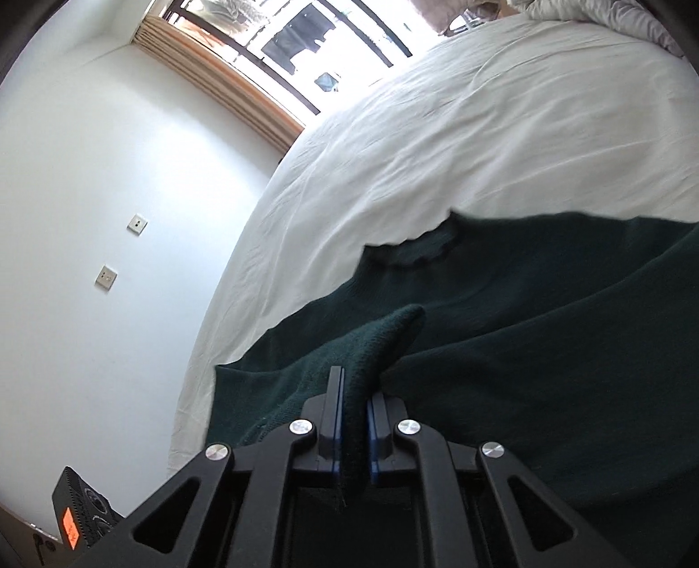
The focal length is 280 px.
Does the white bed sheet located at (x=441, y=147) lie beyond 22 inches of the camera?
nope
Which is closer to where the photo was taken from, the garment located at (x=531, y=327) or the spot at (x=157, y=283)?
garment located at (x=531, y=327)
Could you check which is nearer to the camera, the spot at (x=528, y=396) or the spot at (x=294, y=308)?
spot at (x=528, y=396)
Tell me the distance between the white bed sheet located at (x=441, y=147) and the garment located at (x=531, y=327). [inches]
11.8
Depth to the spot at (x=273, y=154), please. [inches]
88.2
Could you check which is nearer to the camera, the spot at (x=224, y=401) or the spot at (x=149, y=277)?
spot at (x=224, y=401)
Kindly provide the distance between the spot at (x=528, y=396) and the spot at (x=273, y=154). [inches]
101.9
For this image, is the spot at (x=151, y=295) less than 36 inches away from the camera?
nope
